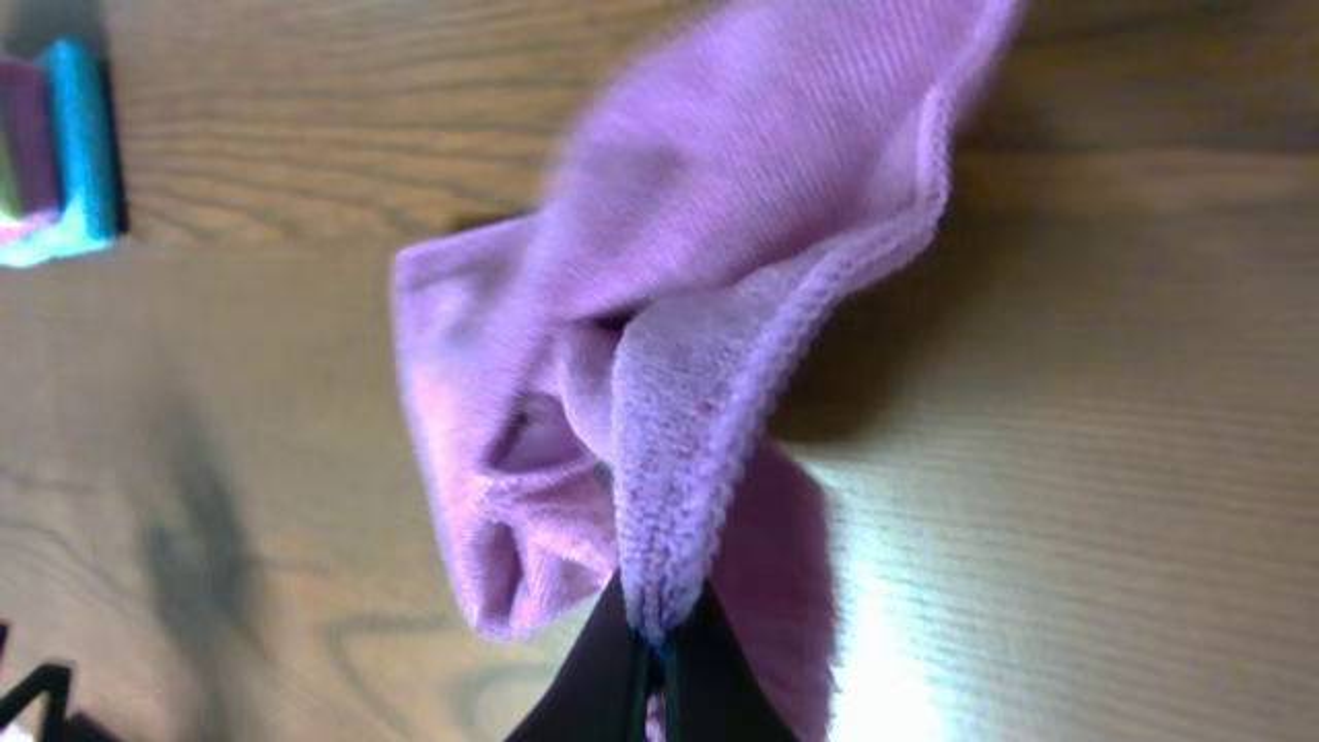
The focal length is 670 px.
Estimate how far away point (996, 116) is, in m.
0.184
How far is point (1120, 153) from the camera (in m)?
0.171
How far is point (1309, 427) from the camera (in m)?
0.158
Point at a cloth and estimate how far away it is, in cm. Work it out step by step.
Pixel: (85, 233)
Edge pixels: (55, 257), (96, 61)
Apparent size = sqrt((96 - 55)^2 + (257 - 61)^2) = 200 px
True size ≈ 13.1 cm
Depth = focal length * true size / apparent size = 670 * 13.1 / 200 = 43.9 cm
